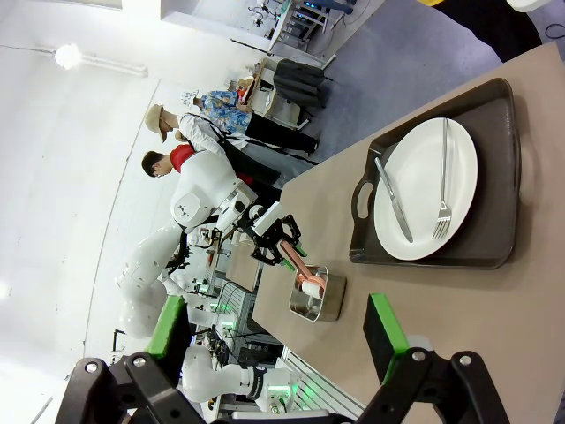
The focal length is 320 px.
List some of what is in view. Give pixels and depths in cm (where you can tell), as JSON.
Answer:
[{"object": "tray", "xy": [499, 177], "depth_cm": 38.6}, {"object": "pan", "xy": [315, 299]}, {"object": "table", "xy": [495, 336], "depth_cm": 32.5}]

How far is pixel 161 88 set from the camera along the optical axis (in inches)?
169.98

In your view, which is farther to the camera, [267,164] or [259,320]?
[267,164]

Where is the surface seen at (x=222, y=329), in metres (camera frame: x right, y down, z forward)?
(-0.433, 0.786, 2.144)

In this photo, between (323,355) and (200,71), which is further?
(200,71)

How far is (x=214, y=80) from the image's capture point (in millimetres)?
4401

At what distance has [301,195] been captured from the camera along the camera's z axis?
3.757ft

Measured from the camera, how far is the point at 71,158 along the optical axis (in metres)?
3.773

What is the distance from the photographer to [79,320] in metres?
3.709

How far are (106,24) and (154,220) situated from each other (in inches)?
111.28

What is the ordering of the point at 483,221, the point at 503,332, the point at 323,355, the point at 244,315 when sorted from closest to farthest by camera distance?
the point at 503,332
the point at 483,221
the point at 323,355
the point at 244,315

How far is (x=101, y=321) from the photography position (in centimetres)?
382.2

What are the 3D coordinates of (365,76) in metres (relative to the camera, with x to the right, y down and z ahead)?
(0.815, -1.408, 2.930)

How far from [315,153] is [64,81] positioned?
151.58 inches

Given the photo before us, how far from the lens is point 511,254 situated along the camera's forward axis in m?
0.342

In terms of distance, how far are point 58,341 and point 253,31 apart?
17.231 feet

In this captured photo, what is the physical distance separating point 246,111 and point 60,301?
12.090 feet

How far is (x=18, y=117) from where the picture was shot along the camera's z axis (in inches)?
132.50
